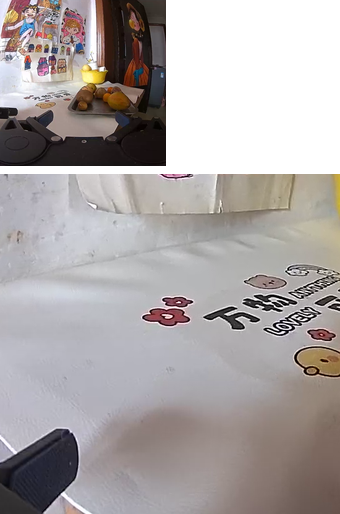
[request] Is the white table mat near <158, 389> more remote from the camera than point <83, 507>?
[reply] yes
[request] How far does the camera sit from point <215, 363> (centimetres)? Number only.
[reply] 25.7
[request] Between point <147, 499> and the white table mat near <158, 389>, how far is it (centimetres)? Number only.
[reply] 7.6
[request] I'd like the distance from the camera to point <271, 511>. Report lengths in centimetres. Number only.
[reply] 15.6
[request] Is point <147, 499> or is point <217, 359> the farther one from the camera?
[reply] point <217, 359>
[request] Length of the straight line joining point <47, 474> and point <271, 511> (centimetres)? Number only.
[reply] 8.4
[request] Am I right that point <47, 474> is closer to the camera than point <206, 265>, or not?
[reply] yes
